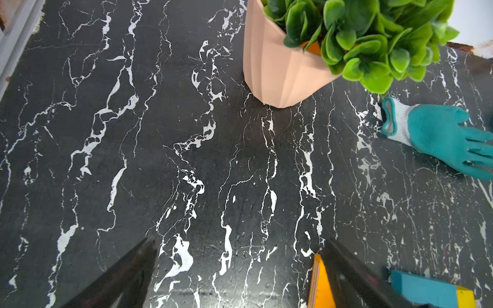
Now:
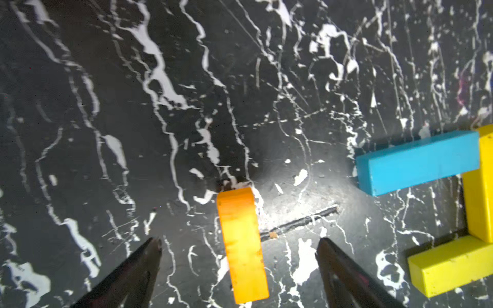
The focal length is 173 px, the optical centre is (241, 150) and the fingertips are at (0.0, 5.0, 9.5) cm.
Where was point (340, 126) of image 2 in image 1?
[385, 247]
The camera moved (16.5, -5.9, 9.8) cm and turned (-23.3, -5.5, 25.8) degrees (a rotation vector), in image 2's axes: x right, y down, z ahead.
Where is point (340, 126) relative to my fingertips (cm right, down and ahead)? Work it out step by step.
Same point in image 1: (385, 247)
Lens distortion: small
Without the rotation = (385, 247) rotated by (23.3, 5.5, -25.8) degrees = (419, 100)
Parallax in x = 419 - 340 = 79 px
Pixels from centre = 419 - 241 = 178 px
Depth = (focal length * move right - pixels from centre * move ahead) / parallax = (173 * 16.5 - 178 * 9.8) / 79 = (2854.5 - 1744.4) / 79 = 1110.1 / 79 = 14.1 cm
Right of the camera: about 8.1 cm
Down from the camera: about -1.8 cm
From the fingertips = (right, down, depth) - fingertips = (8.1, -1.8, 14.1) - (0.0, 5.0, 9.5) = (8.1, -6.8, 4.6) cm
Would closing now pinch that exact spot? no
